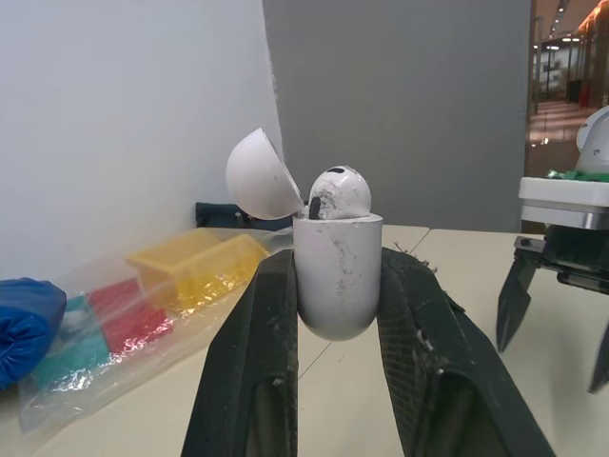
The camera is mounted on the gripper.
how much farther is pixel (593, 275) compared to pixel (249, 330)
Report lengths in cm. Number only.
15.0
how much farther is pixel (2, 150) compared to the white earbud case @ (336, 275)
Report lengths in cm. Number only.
40.1
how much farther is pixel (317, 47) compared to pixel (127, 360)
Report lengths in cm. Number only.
46.2
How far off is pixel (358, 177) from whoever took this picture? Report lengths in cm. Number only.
8.5
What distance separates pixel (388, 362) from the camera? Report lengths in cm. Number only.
8.0
